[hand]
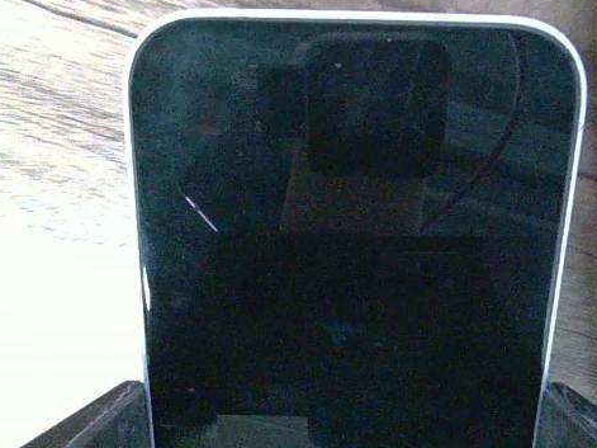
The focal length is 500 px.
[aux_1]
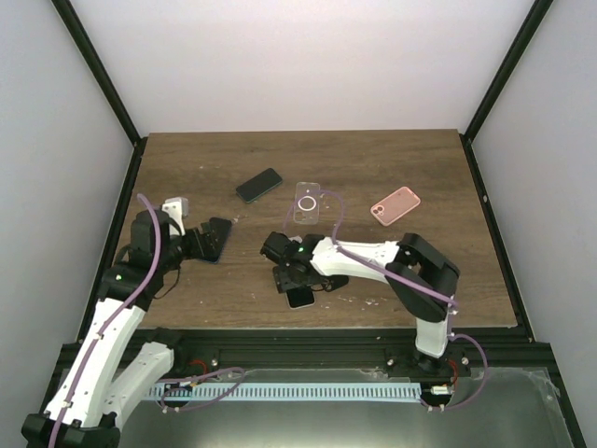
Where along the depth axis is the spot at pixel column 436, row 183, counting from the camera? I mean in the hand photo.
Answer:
8.2 cm
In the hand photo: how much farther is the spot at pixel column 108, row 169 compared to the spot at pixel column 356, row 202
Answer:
2.4 cm
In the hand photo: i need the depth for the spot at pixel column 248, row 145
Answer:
8.3 cm
